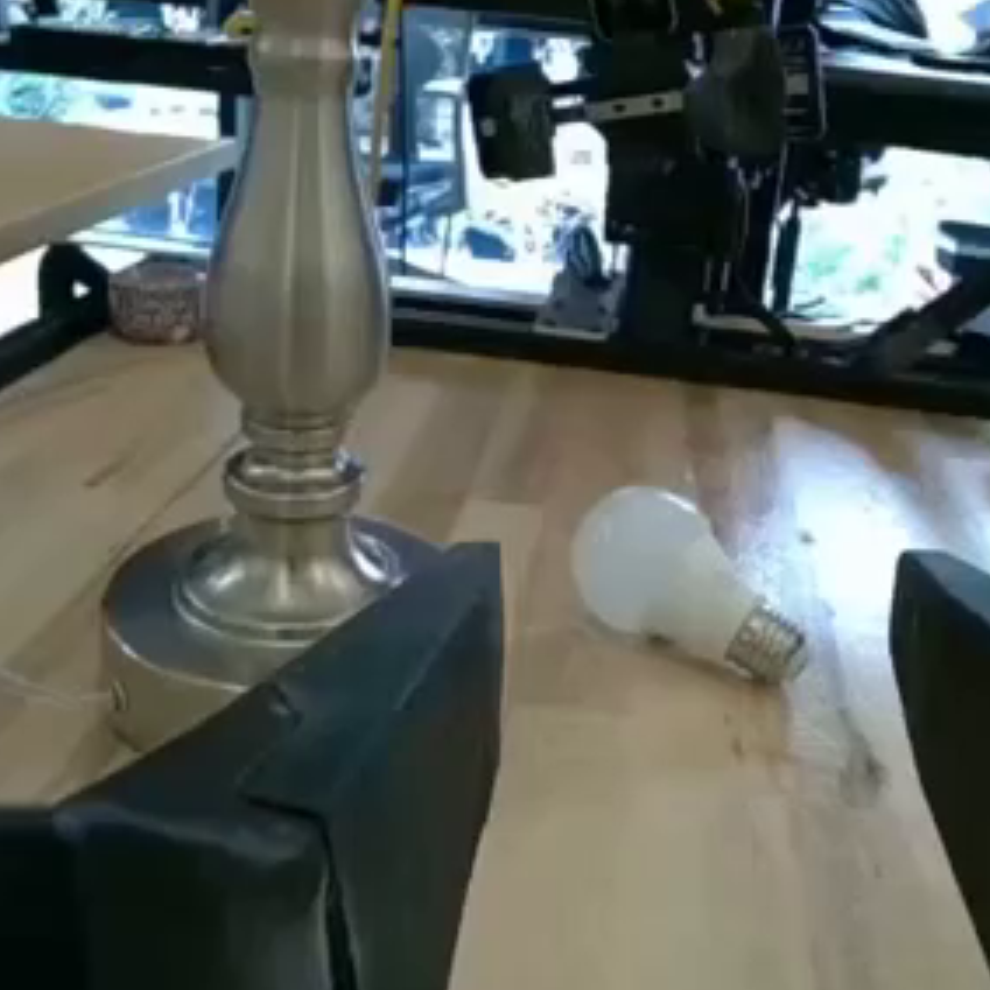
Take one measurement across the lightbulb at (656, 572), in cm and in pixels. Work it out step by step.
Actual span ≈ 9.5 cm
Endpoints: (592, 508), (766, 682)
Span in the image = √((766 - 592)² + (682 - 508)²) = 246 px
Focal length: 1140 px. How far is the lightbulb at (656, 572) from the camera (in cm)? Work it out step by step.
Depth = focal length · actual span / span in the image = 1140 · 9.5 / 246 = 44.0 cm
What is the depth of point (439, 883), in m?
0.08
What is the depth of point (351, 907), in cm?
6.3
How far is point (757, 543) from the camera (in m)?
0.55
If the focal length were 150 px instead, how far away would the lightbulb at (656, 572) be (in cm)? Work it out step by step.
Depth = focal length · actual span / span in the image = 150 · 9.5 / 246 = 5.8 cm
